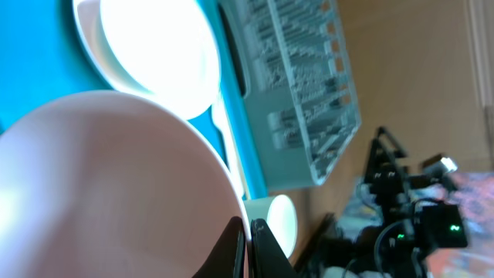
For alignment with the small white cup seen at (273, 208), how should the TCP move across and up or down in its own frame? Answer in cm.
Right 3.1 cm / down 13.3 cm
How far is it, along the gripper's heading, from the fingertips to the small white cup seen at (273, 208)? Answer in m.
0.162 m
